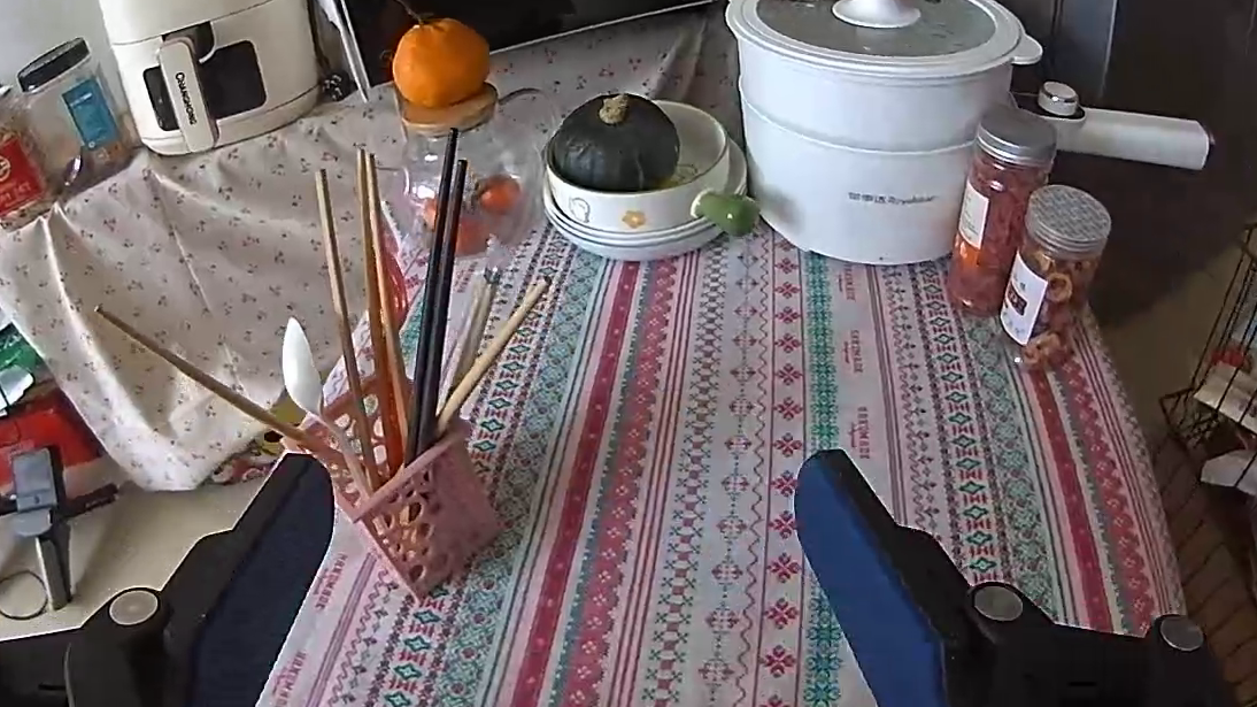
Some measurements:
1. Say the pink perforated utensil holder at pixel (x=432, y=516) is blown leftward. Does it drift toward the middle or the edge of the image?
the edge
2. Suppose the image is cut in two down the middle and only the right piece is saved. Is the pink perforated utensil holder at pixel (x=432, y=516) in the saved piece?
no
